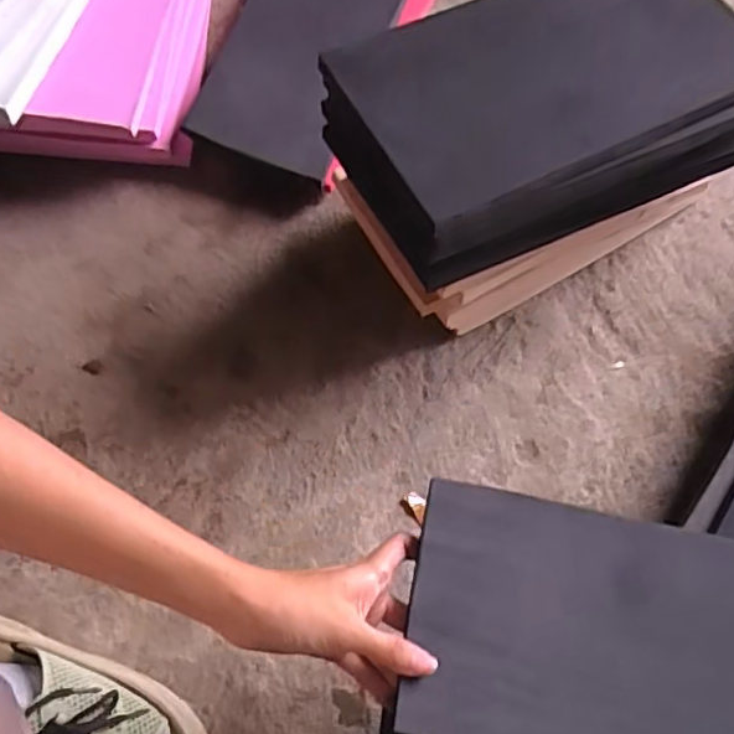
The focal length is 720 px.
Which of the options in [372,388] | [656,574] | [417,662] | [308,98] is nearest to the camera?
[417,662]

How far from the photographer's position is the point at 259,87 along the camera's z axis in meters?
0.698

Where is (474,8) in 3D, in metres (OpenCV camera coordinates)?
(0.073, -0.243, 0.549)

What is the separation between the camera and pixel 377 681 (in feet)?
1.276

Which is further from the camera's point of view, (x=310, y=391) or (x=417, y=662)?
(x=310, y=391)

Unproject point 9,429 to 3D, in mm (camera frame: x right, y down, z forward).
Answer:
(-168, 31, 331)

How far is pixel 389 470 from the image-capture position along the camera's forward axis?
0.583 meters

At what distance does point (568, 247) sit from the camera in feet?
2.099

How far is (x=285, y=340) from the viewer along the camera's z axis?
0.641 metres

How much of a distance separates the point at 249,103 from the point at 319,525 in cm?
38.7

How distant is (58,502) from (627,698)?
1.052ft

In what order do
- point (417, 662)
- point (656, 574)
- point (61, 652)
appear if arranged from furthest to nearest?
point (61, 652) > point (656, 574) > point (417, 662)

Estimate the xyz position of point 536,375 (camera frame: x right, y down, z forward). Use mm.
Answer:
(145, 11, 629)

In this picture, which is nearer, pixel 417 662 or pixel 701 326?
pixel 417 662

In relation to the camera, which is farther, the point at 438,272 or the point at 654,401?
the point at 654,401

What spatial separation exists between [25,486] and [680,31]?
514 millimetres

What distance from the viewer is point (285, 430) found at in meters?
0.596

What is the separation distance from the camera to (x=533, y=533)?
1.385 ft

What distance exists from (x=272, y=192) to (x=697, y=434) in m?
0.434

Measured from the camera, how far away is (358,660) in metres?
0.396

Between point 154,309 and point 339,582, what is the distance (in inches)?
14.16

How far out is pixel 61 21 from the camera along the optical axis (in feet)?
2.160

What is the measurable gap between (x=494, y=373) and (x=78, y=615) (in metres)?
0.391
